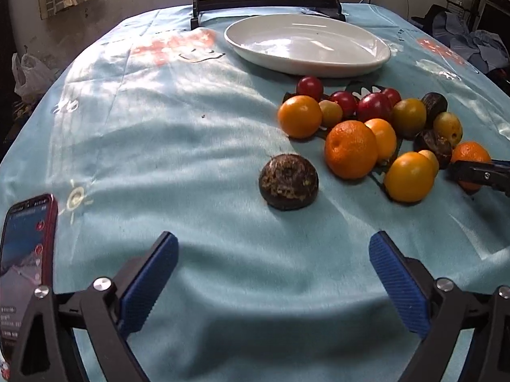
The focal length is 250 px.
Query: Which half of the frame is the better place to drop a tool that must not touch the small orange seen at x=349, y=145, left or right?
Result: left
Query: In a left-to-right scan of the image, is the small orange seen at x=349, y=145 met after or before the midpoint?
Result: after
